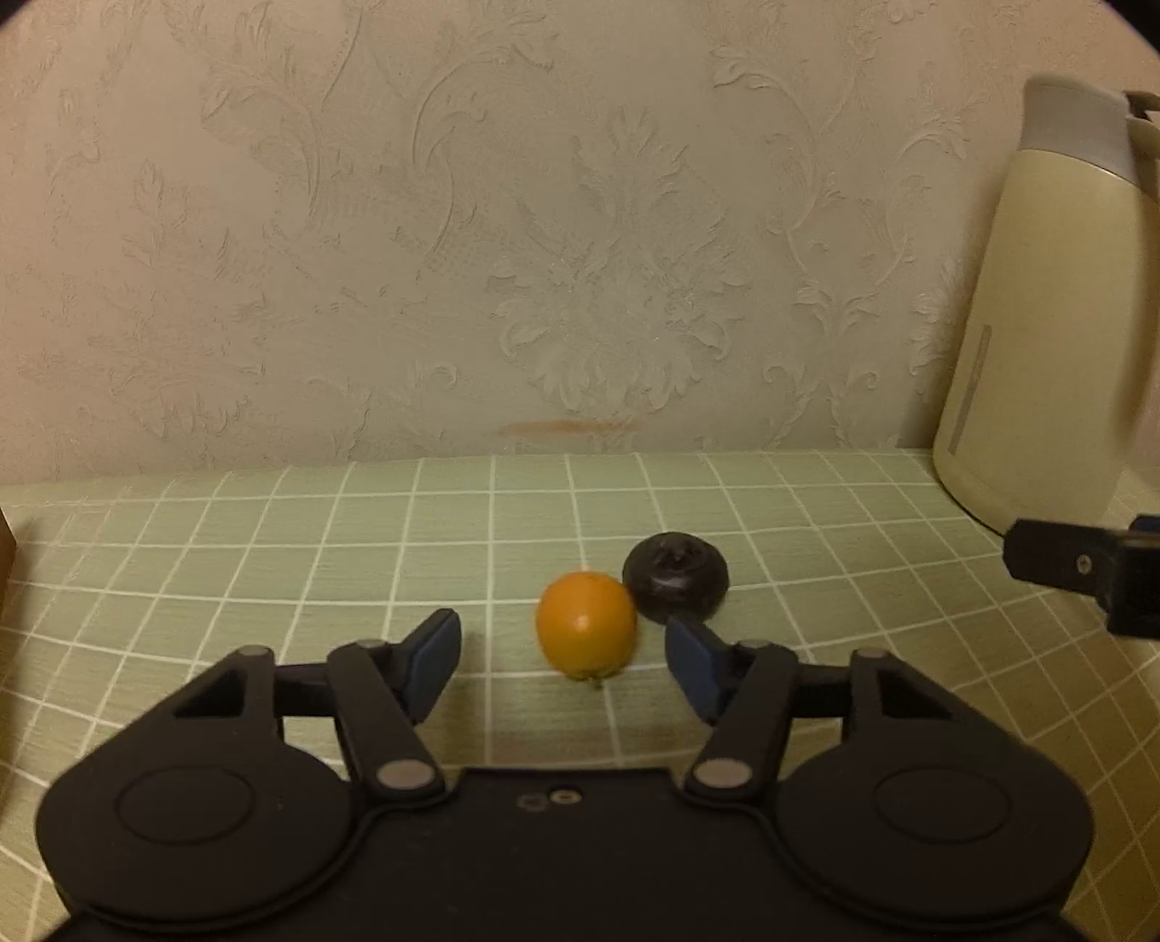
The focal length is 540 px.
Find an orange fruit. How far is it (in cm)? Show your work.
Location: (586, 616)
Opposite edges: (586, 571), (586, 678)
Apparent size = 678 - 571 = 107 px
Actual size ≈ 3.3 cm
Depth = focal length × actual size / apparent size = 540 × 3.3 / 107 = 16.7 cm
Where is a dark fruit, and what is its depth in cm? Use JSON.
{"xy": [674, 574], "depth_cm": 17.9}
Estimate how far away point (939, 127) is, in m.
0.215
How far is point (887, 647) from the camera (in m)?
0.174
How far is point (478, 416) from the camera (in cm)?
29.6
